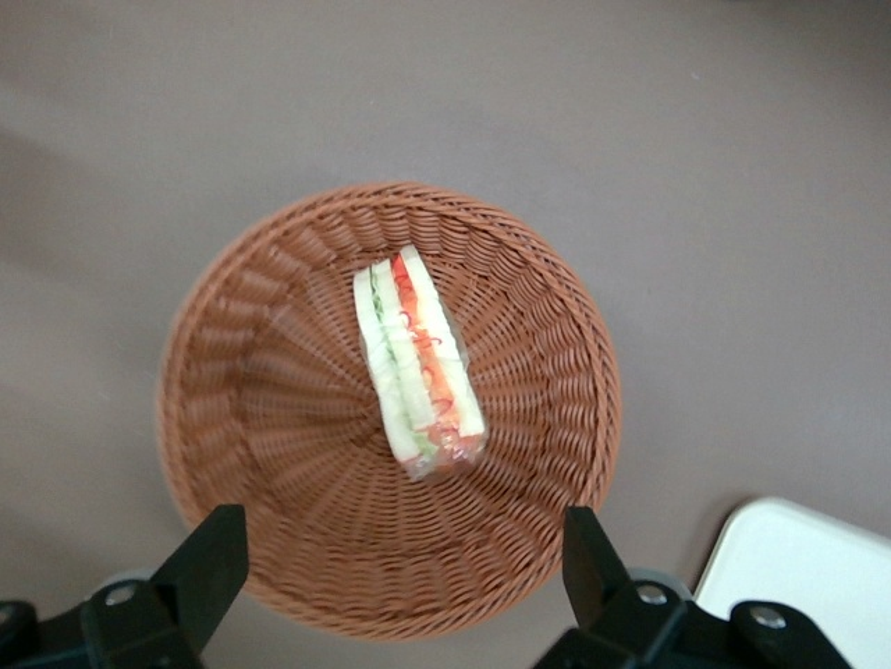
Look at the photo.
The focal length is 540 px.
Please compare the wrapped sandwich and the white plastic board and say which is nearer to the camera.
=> wrapped sandwich
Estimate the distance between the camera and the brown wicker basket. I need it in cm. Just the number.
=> 37.8
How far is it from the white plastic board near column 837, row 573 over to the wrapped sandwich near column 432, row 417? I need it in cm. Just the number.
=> 36.7
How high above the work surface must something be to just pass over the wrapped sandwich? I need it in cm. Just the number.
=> 12.9
